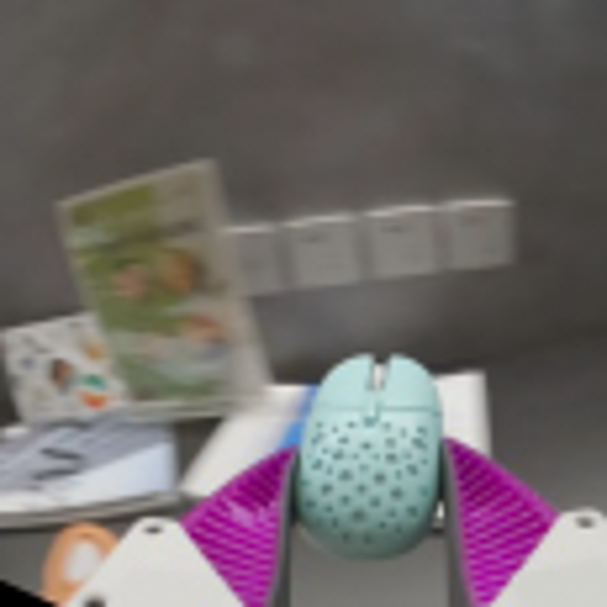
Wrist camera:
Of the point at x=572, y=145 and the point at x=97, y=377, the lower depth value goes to the point at x=572, y=145.
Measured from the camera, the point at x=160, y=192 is 0.496 m away.
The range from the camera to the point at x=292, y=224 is 0.578 m.
